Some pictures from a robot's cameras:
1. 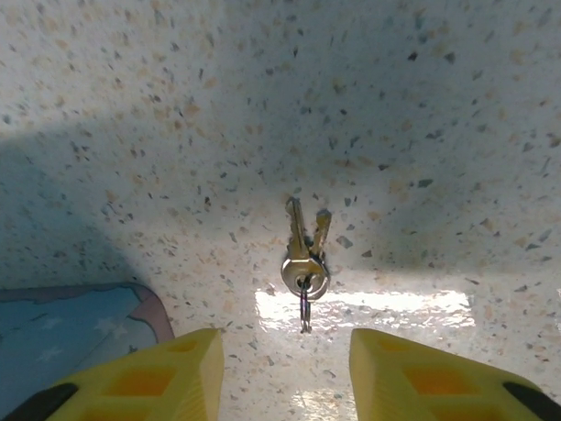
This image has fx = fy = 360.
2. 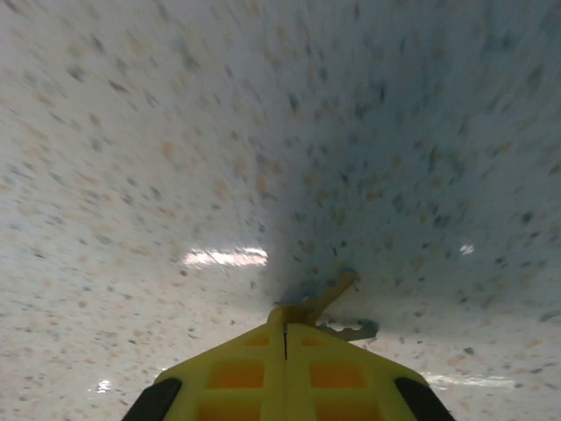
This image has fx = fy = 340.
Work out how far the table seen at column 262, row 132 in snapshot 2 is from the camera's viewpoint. 82 mm
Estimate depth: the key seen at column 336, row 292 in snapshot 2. 94 mm
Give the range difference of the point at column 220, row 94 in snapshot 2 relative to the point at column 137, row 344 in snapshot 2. -41 mm
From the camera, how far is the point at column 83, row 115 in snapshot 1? 115 mm
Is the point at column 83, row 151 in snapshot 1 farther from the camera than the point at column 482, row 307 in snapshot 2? yes
